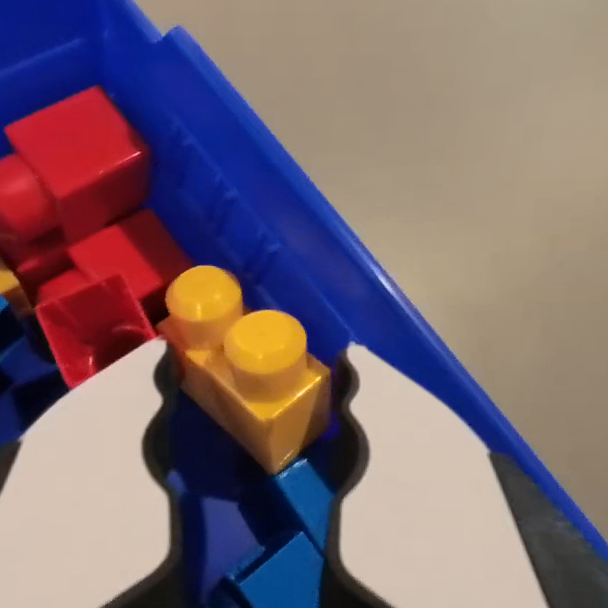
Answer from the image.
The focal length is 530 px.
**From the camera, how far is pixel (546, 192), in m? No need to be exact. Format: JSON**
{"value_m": 0.34}

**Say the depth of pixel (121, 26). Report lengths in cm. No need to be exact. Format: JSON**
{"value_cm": 18}

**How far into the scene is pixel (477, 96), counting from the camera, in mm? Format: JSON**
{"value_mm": 354}

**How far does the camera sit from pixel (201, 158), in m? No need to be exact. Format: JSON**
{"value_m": 0.19}

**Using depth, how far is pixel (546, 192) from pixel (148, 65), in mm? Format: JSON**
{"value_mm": 248}

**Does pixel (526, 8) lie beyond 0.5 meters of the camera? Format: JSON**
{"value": false}

